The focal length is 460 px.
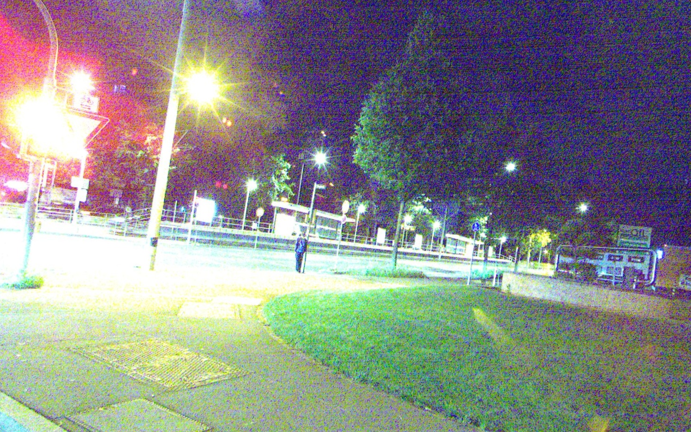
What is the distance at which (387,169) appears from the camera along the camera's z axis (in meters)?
27.7

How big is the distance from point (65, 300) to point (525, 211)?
3253 centimetres

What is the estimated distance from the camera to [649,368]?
4.78 meters

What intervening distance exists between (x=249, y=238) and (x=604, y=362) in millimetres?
39890

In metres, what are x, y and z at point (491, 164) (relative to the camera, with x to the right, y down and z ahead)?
(11.33, -3.83, 35.22)

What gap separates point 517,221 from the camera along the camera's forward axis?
35550 millimetres

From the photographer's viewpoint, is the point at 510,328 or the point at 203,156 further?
the point at 203,156

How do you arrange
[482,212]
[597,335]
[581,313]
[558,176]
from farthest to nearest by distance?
[558,176] > [482,212] > [581,313] > [597,335]

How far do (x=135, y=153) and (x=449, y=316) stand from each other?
46.5m

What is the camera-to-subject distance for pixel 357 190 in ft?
239

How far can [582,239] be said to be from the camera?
44.8ft

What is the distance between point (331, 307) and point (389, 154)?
634 inches

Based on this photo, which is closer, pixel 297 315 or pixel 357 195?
pixel 297 315

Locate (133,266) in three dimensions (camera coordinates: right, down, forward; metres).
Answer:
(-6.93, 1.62, 15.80)

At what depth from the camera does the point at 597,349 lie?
531cm

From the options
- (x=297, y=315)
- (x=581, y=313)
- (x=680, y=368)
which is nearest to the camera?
(x=680, y=368)

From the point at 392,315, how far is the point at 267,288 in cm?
555

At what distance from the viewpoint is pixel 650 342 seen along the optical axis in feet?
18.2

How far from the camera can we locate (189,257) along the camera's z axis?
21201mm

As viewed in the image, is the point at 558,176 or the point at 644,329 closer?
the point at 644,329

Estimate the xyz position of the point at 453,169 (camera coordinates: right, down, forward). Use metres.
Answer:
(5.54, -2.29, 23.43)

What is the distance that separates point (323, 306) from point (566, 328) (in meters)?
4.21

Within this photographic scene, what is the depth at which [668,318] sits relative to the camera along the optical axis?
24.3 ft
